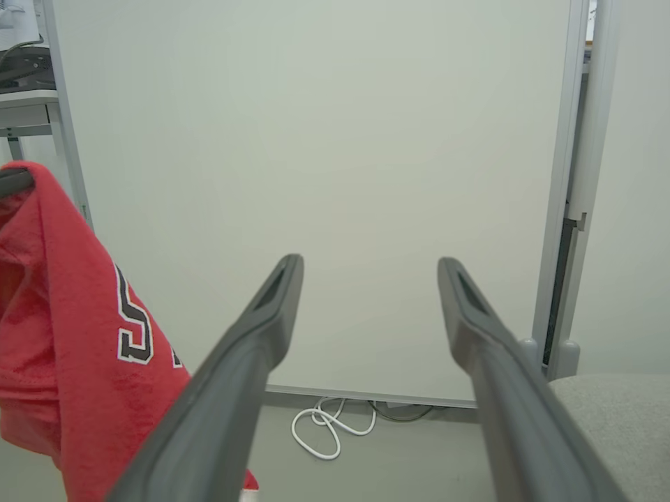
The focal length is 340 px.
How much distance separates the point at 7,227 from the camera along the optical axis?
193mm

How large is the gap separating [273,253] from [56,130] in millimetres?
669

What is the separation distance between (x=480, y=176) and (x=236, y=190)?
474mm

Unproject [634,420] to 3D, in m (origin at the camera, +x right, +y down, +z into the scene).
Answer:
(0.300, 0.171, 0.304)

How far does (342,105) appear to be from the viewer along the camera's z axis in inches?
24.10

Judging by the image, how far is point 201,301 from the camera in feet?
2.670

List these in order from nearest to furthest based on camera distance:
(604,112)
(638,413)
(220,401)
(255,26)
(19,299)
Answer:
1. (220,401)
2. (19,299)
3. (638,413)
4. (604,112)
5. (255,26)

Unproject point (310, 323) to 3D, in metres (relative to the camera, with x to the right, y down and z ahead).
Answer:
(-0.055, 0.159, 0.763)

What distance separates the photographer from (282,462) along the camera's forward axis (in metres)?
0.718

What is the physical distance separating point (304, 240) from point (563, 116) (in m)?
0.521

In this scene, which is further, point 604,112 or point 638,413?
point 604,112

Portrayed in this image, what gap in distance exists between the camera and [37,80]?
2.892 feet

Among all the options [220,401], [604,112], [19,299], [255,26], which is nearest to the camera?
[220,401]

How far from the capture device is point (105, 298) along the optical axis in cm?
20.7

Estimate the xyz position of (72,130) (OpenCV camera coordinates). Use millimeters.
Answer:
(-553, -255, 761)

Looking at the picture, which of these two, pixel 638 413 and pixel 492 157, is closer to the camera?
pixel 638 413

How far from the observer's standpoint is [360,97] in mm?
601

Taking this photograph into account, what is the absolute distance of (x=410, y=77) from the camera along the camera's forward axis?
22.47 inches

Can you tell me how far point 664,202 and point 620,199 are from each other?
0.076 metres

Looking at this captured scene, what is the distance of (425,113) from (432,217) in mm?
185

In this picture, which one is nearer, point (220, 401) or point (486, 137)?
point (220, 401)

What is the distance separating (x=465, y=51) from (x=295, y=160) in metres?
0.352

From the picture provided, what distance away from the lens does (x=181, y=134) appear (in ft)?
2.310
